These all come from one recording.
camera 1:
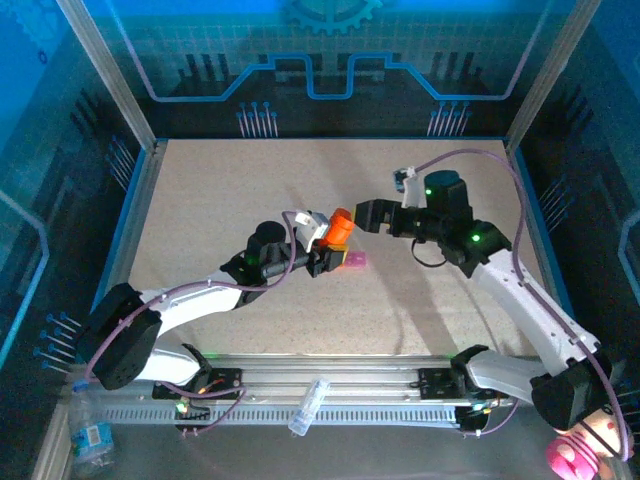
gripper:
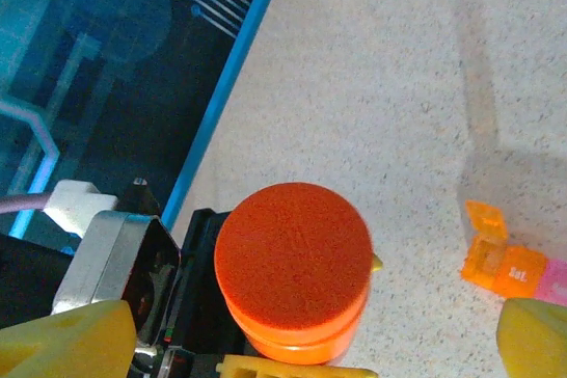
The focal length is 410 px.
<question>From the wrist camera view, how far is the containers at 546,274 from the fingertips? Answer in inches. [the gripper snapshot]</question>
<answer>Around 10.0 inches.</answer>
